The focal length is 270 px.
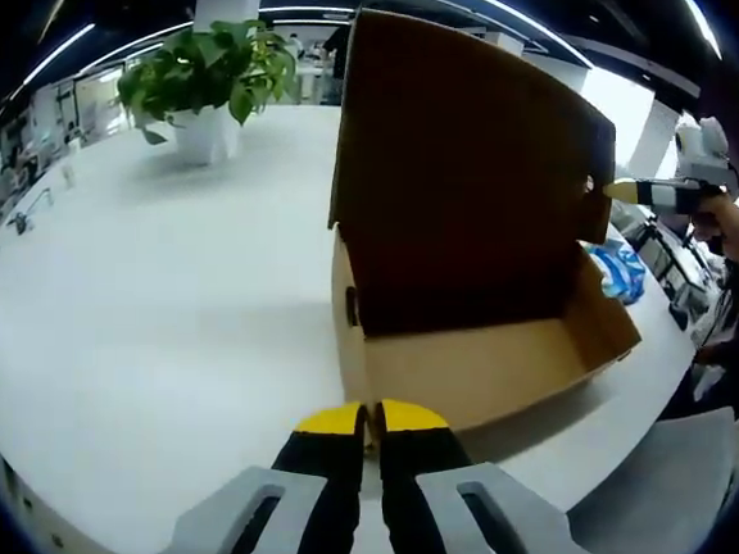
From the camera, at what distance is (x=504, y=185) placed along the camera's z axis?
0.662ft

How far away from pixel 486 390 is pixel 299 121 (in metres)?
0.805

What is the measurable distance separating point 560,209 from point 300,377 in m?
0.298

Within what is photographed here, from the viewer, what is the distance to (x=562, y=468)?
0.517ft

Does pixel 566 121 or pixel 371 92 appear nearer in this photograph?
pixel 371 92

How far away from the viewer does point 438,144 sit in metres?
0.173

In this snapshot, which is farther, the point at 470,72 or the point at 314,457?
the point at 470,72

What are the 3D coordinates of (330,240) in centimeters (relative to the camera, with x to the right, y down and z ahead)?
(-4.7, -4.4, 32.5)

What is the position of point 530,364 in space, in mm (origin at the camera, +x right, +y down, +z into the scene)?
(153, 83, 216)

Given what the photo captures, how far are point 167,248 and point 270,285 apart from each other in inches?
6.47

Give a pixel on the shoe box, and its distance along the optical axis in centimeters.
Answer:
(490, 362), 21.9 centimeters

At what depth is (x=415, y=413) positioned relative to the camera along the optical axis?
0.095m

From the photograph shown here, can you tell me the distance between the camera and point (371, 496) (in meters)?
0.145

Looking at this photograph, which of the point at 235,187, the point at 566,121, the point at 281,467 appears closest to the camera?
the point at 281,467

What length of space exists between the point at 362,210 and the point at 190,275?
0.208 metres

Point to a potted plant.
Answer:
(208, 73)

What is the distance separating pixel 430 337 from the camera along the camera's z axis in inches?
9.41

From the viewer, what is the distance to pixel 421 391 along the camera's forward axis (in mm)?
191

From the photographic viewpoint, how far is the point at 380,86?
0.464 ft
